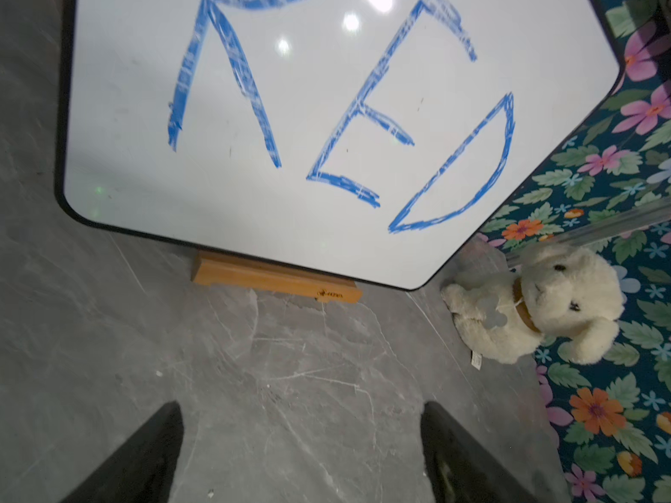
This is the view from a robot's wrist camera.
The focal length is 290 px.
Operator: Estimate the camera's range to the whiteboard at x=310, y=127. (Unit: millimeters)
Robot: 214mm
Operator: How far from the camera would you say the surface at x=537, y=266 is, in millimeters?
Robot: 472mm
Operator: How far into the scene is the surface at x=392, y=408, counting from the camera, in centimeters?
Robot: 40cm
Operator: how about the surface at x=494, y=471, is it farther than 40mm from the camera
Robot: Yes
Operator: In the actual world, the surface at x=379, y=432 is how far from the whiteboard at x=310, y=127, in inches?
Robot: 14in
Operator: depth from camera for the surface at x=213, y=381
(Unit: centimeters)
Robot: 26cm
